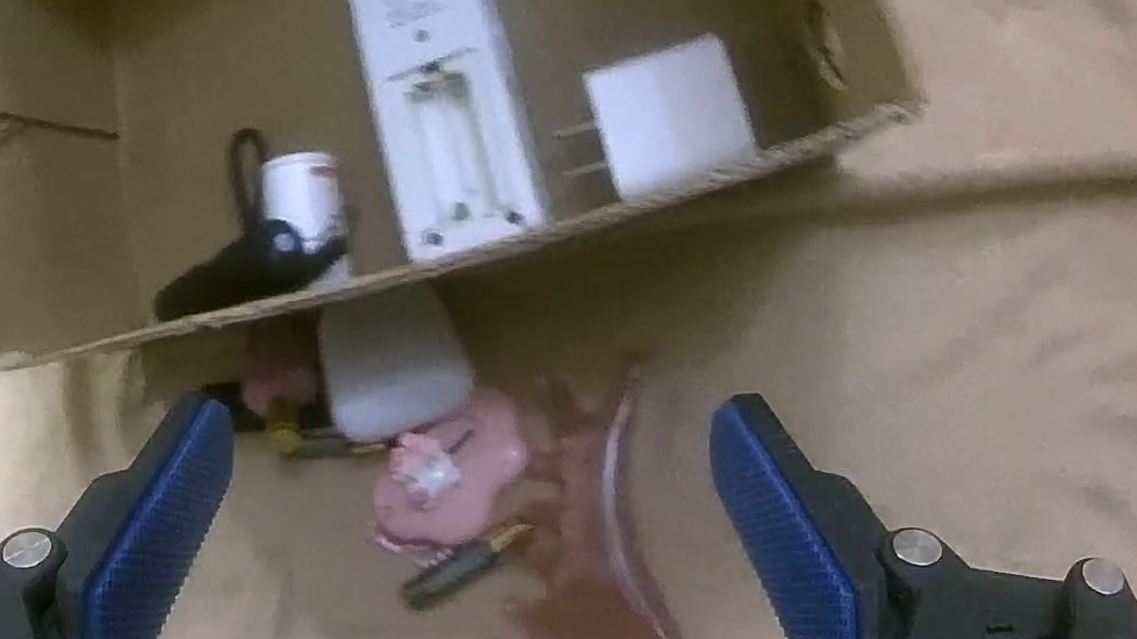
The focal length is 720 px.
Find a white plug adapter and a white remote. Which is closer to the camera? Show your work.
White plug adapter: at (669, 113), depth ≈ 19.3 cm
White remote: at (431, 60), depth ≈ 22.5 cm
Comparison: 19.3 < 22.5
Closer to the camera: white plug adapter
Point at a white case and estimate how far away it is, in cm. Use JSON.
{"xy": [393, 368], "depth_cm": 20.2}
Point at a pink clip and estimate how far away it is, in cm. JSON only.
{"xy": [443, 473], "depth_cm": 19.2}
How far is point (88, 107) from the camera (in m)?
0.282
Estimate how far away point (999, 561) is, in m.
0.133
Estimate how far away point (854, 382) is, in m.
0.169
